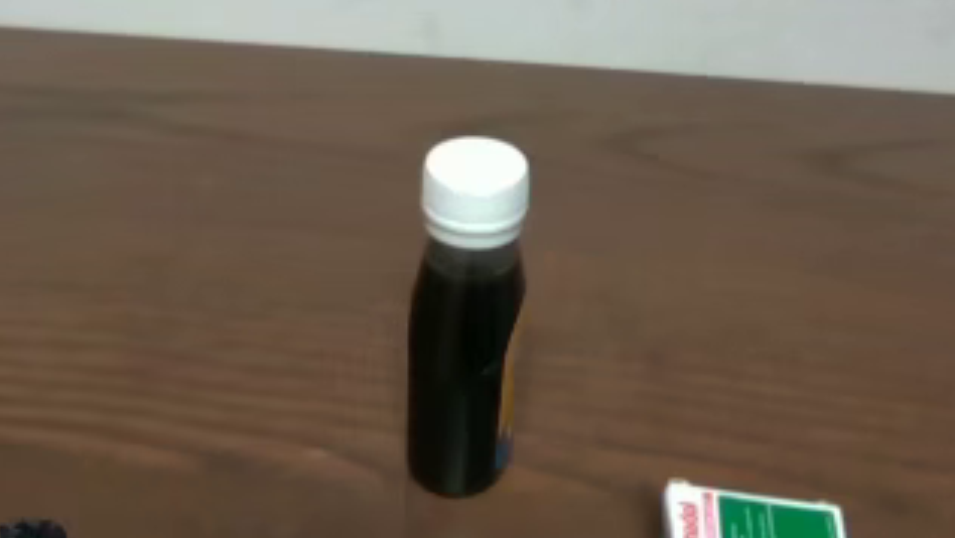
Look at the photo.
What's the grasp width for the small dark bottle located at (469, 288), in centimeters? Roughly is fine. 3 centimeters.
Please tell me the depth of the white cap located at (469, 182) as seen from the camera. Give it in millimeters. 268 millimeters.
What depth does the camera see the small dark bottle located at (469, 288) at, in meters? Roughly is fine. 0.28 meters.
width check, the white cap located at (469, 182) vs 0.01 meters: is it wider Yes.
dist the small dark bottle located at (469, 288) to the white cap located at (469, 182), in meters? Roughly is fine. 0.03 meters.
